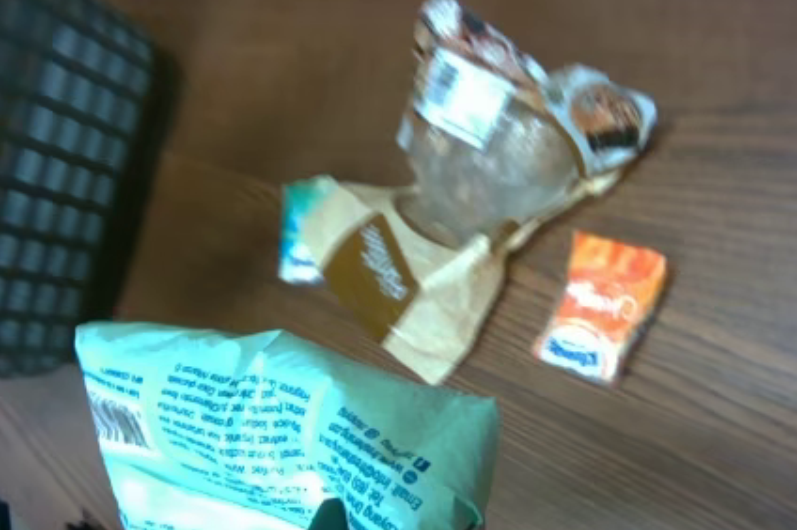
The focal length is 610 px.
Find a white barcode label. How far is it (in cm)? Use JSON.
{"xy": [465, 96], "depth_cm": 34.7}
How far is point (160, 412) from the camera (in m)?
0.121
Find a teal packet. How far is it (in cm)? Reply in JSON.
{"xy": [252, 427], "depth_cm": 10.9}
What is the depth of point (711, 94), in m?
0.336
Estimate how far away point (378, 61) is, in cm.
47.0
